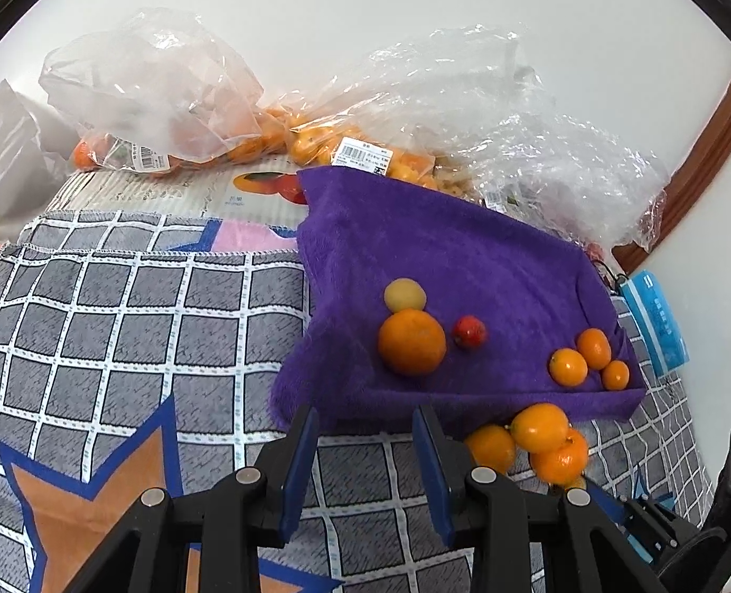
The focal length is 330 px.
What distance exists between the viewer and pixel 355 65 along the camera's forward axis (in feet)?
0.91

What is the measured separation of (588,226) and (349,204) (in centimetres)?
31.0

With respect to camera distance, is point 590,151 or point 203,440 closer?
point 203,440

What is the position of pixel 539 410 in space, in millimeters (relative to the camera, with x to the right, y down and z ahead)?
(103, 65, 164)

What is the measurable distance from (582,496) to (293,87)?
1.368ft

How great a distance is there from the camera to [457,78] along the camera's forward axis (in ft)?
0.95

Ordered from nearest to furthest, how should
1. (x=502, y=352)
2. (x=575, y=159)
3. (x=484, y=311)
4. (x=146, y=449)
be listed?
(x=146, y=449) → (x=502, y=352) → (x=484, y=311) → (x=575, y=159)

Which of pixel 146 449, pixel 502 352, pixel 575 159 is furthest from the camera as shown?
pixel 575 159

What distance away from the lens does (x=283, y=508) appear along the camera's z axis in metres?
0.06

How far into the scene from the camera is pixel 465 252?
0.31 meters

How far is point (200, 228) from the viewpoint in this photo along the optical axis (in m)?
0.22

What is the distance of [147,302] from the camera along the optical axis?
17.3 cm

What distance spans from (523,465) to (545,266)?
251 mm

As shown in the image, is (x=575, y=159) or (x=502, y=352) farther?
(x=575, y=159)

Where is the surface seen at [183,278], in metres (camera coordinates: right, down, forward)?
(-0.120, -0.014, 0.192)

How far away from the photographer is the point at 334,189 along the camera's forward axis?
9.72 inches

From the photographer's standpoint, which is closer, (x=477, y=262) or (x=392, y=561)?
(x=392, y=561)

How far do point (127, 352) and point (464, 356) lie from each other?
0.724 ft

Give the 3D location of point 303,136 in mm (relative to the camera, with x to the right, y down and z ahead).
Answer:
(-65, -173, 316)

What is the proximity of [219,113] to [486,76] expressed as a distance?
0.936 feet

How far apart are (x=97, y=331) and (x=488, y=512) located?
0.22 meters

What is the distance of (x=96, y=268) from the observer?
171 millimetres

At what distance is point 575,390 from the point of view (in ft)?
0.79
